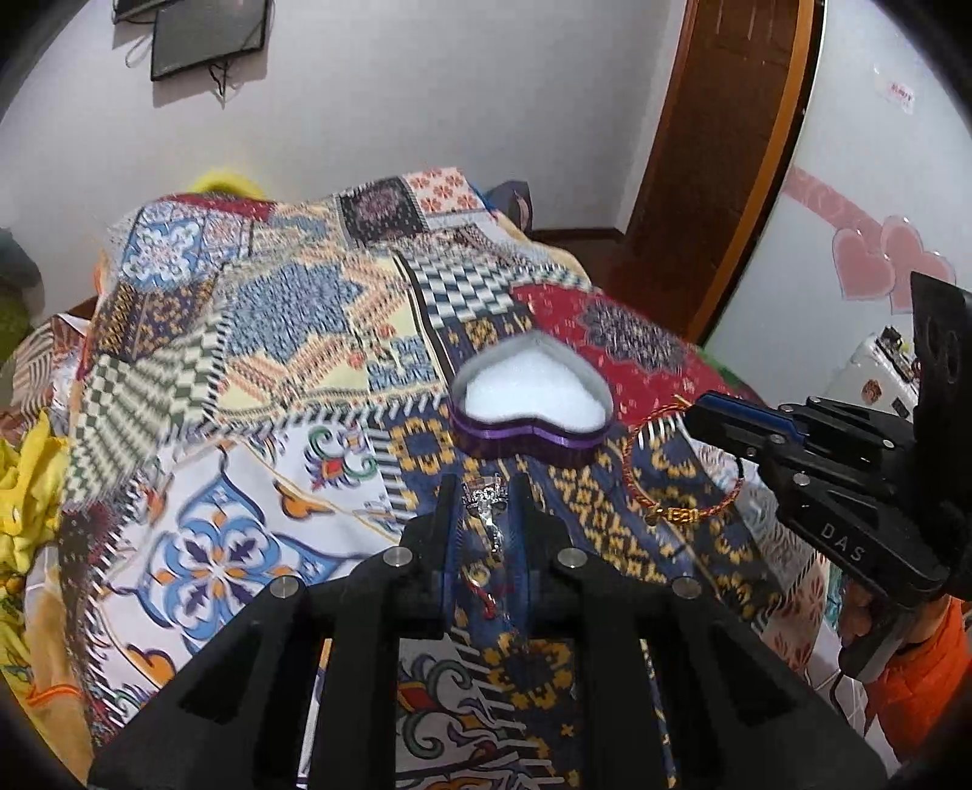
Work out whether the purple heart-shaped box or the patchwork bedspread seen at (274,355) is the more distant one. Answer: the patchwork bedspread
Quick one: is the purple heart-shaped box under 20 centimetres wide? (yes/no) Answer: yes
